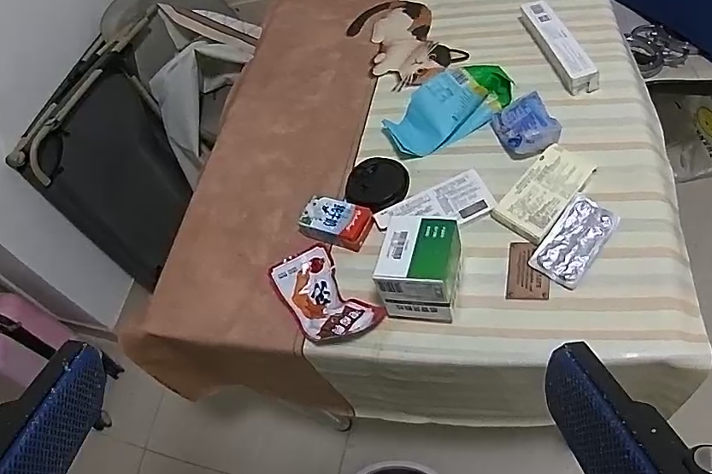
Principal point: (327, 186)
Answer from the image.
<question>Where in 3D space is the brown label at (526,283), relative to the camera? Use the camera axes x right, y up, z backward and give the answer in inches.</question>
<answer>(9.0, -4.0, -22.1)</answer>
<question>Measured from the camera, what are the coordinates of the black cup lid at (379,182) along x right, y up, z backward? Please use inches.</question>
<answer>(2.9, 0.6, -28.0)</answer>
